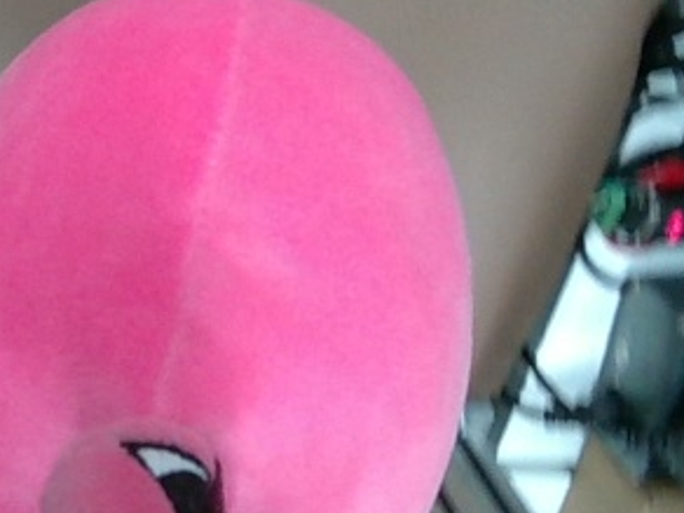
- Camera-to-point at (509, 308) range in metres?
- approx. 0.572 m
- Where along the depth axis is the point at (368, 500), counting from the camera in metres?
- approx. 0.169 m
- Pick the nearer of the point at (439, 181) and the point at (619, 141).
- the point at (439, 181)
